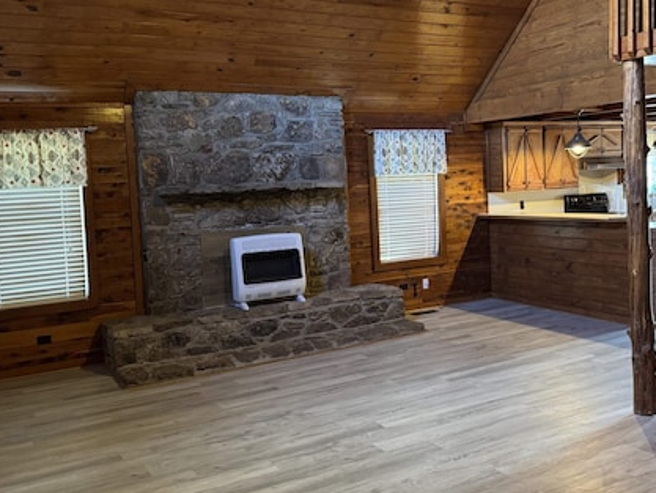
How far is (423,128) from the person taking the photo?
26.3 feet

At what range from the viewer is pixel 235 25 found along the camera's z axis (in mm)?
5995

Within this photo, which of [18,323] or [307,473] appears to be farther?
[18,323]

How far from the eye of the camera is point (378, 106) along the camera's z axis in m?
7.71

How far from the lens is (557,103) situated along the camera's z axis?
657 centimetres

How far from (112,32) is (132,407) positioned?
3.03 m

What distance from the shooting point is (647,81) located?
5.60m

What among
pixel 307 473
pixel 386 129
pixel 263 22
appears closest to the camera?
pixel 307 473

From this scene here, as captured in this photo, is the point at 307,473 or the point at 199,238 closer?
the point at 307,473

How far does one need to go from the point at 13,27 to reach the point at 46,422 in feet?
9.84

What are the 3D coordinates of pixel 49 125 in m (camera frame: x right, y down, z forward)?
(-2.47, -1.08, 6.17)

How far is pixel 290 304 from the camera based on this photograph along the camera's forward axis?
6.61 metres

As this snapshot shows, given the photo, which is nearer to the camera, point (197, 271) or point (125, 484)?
point (125, 484)

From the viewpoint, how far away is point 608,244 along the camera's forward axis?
687 cm

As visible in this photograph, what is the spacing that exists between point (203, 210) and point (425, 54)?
2.83 metres

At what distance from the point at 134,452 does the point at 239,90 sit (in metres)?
3.83

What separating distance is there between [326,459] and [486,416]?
3.80 ft

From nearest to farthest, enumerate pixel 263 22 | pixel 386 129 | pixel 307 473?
pixel 307 473 < pixel 263 22 < pixel 386 129

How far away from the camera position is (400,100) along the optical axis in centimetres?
772

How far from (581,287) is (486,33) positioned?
291 cm

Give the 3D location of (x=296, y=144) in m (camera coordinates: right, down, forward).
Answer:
(-0.33, -1.08, 7.15)

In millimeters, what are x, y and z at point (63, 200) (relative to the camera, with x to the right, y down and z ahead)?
(-2397, -421, 6322)

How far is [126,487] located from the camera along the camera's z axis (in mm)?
3782
